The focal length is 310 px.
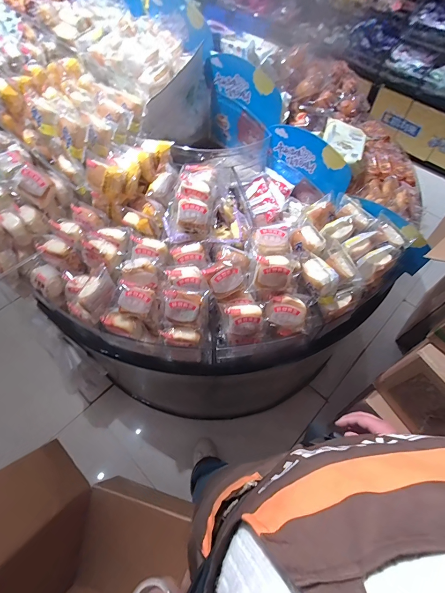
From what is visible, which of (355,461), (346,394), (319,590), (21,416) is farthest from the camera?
(346,394)

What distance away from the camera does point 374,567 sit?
0.183 meters

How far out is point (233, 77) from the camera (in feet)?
2.775

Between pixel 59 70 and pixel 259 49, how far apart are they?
0.615 m

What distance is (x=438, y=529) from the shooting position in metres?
0.205

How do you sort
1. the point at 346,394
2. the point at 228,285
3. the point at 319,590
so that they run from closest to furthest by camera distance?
the point at 319,590, the point at 228,285, the point at 346,394

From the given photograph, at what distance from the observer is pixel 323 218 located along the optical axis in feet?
2.616

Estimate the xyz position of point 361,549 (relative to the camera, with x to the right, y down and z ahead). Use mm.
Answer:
(87, 158, 193)

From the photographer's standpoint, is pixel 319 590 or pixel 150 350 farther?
pixel 150 350

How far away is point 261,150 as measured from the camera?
0.930 m

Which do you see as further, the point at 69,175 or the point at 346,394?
the point at 346,394

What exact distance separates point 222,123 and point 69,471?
110.5 centimetres

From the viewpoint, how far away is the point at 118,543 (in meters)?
0.814

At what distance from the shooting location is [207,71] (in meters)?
0.877

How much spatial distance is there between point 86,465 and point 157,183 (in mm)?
1201

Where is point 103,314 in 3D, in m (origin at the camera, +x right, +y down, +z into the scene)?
(-0.283, 0.042, 0.735)

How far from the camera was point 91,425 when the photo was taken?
139.0cm

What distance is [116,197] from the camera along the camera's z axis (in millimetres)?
791

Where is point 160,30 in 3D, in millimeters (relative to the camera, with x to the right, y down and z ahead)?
(-187, -800, 930)

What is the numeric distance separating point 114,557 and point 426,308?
1.510 m

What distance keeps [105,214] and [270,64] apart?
62.9 centimetres

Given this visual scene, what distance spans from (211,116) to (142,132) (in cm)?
25.0

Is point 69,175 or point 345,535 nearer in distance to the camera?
point 345,535
